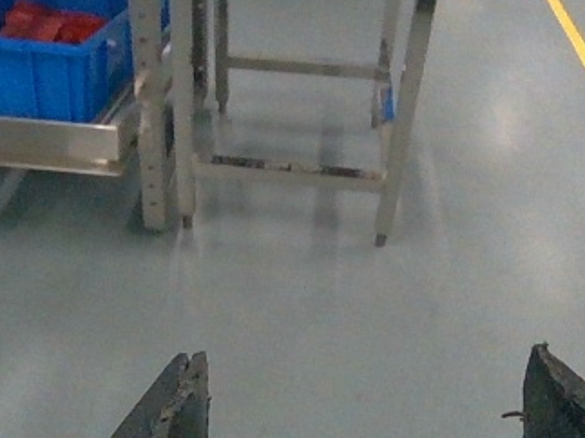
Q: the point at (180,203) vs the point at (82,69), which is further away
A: It's the point at (180,203).
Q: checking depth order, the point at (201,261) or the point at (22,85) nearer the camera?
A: The point at (22,85) is nearer the lens.
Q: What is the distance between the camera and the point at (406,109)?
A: 152 centimeters or so.
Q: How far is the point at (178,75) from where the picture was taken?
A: 152 centimeters, roughly.
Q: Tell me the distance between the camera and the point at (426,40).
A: About 142 centimeters from the camera.
